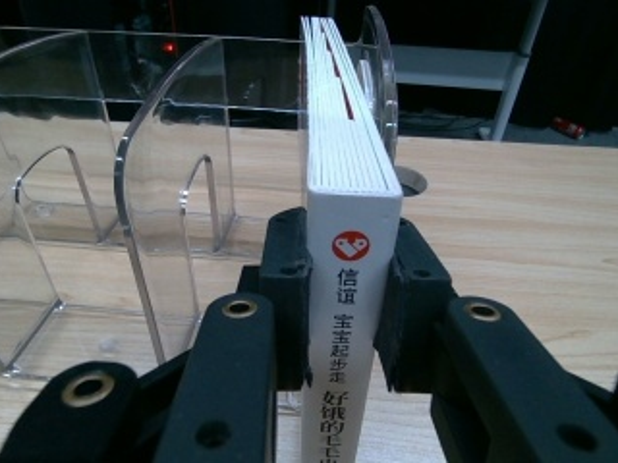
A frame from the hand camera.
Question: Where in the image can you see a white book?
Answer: x=350, y=182

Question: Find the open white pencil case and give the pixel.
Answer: not in frame

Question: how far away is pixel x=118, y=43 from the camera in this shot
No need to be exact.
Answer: 23 cm

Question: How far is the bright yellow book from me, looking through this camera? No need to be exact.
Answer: no bright yellow book in this image

